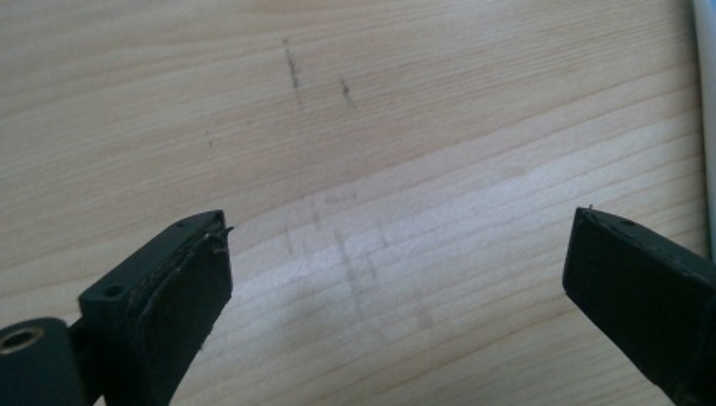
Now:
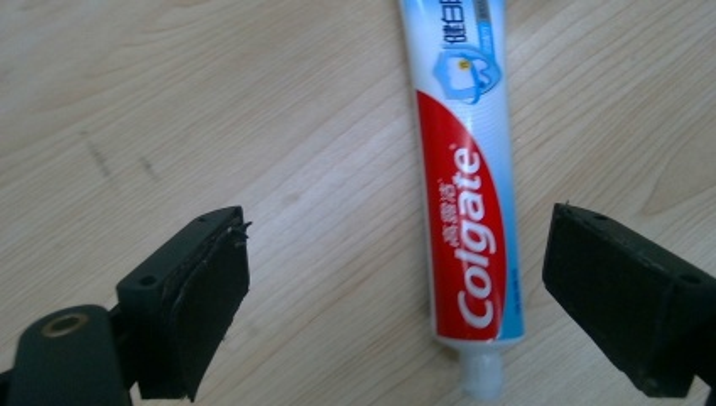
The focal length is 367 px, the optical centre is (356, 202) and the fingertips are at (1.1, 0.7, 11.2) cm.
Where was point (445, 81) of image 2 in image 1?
out of view
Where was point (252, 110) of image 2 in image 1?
[485, 67]
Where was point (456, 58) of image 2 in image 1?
out of view
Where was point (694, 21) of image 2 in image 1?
out of view
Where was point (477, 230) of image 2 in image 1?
out of view
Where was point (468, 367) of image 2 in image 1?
out of view
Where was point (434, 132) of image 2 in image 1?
out of view
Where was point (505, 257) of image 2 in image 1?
out of view
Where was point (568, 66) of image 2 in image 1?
out of view
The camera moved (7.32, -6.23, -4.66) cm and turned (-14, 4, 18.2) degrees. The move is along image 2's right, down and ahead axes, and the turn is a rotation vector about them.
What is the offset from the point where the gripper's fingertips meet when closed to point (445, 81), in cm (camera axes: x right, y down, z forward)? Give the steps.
In image 1: out of view, so can't triangulate
Depth by eye ≈ 15.8 cm
Right of the camera = (x - centre x) × depth / focal length = (445 - 356) × 15.8 / 367 = 3.8 cm
Down from the camera = (y - centre y) × depth / focal length = (81 - 202) × 15.8 / 367 = -5.2 cm
Offset = (right, down, depth) - fingertips = (3.8, -5.2, 15.8) - (1.1, 0.7, 11.2) = (2.7, -5.9, 4.6) cm
Would the fingertips close on that exact spot? no
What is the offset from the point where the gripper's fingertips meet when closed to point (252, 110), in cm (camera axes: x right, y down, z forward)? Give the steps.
In image 1: (485, 67)
Lens distortion: small
With the camera's turn undone = (485, 67) rotated by (14, -4, -18.2) degrees = (404, -78)
Parallax in y = -78 - 110 = -188 px
Pixels from centre = -78 - 202 = -280 px
Depth = (focal length × move down - pixels from centre × move ahead) / parallax = (367 × (-6.23) - (-280) × (-4.66)) / (-188) = (-2286.41 - 1304.8) / (-188) = -3591.21 / (-188) = 19.1 cm
Right of the camera = (x - centre x) × depth / focal length = (252 - 356) × 19.1 / 367 = -5.4 cm
Down from the camera = (y - centre y) × depth / focal length = (110 - 202) × 19.1 / 367 = -4.8 cm
Offset = (right, down, depth) - fingertips = (-5.4, -4.8, 19.1) - (1.1, 0.7, 11.2) = (-6.5, -5.5, 7.9) cm
Would the fingertips close on that exact spot? no
